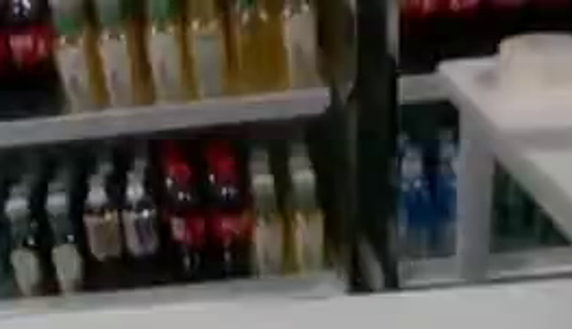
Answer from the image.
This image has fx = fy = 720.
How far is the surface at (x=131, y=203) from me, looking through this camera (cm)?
Close to 121.4 cm.
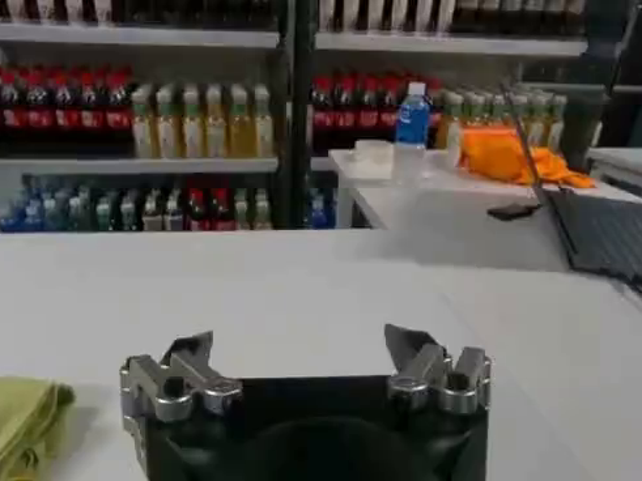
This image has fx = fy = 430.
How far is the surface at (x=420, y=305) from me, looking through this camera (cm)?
Close to 50.1 cm.
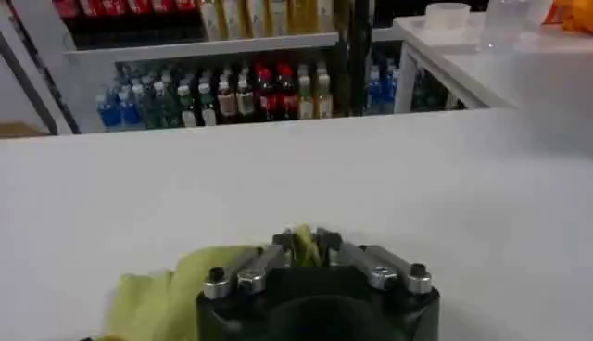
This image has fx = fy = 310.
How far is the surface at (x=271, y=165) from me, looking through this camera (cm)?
Close to 30.1 cm.
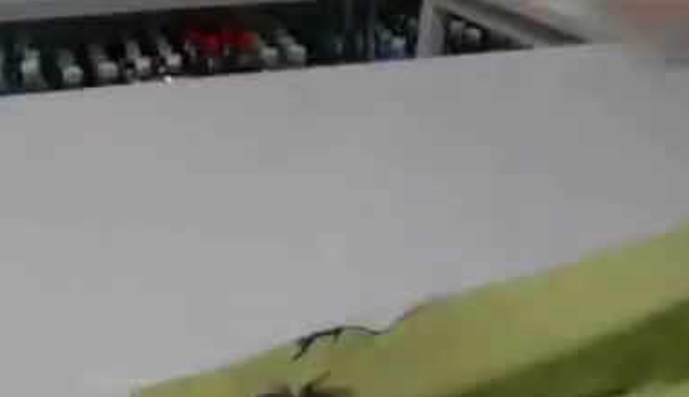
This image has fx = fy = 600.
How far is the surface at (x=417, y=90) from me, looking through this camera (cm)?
Close to 61.4 cm.
